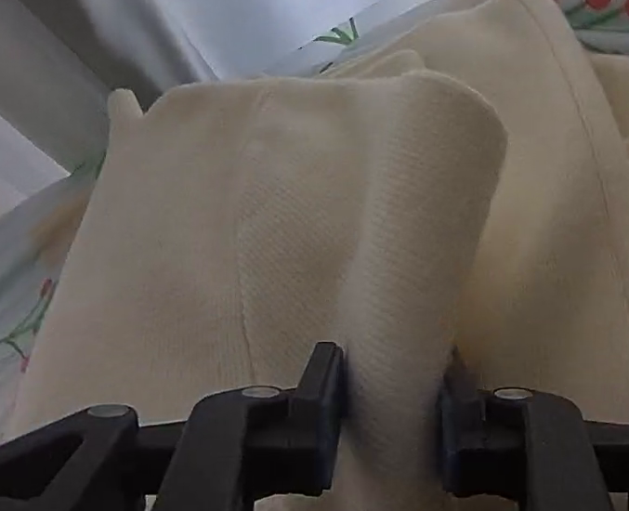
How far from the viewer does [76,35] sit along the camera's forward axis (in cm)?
40.3

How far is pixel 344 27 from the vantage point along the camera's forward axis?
0.395 metres

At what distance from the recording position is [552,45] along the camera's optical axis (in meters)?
0.217

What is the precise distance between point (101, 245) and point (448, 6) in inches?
8.09

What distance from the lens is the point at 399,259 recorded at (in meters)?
0.125

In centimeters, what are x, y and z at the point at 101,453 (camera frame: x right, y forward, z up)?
(-2.6, 8.0, -2.4)

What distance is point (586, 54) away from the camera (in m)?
0.211

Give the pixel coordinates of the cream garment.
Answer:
(298, 222)

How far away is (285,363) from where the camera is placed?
161 mm

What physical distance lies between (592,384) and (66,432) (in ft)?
0.344

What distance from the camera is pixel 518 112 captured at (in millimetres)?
206

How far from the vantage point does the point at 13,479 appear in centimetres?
7.8

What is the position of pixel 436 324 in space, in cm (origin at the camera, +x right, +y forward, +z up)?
(2.1, 12.2, -1.2)
